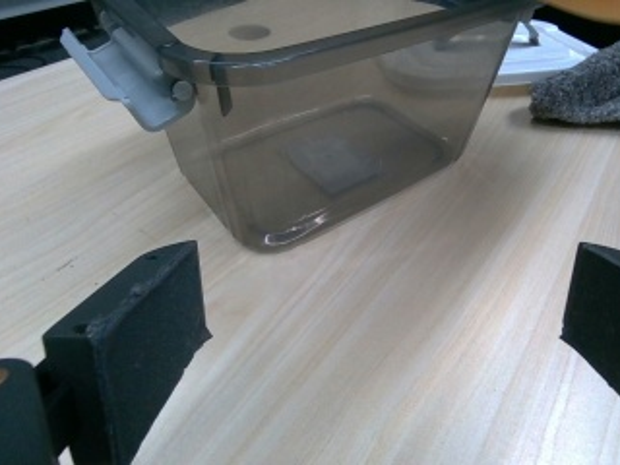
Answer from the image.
Q1. Pixel x=68, y=372 is it farther from camera than pixel x=278, y=239?
A1. no

Q2. How far does pixel x=68, y=372 sit from pixel x=278, y=239 in cm?
A2. 19.2

Q3. Which is closer to the camera if you compare pixel x=177, y=256 and pixel x=66, y=155?
A3. pixel x=177, y=256

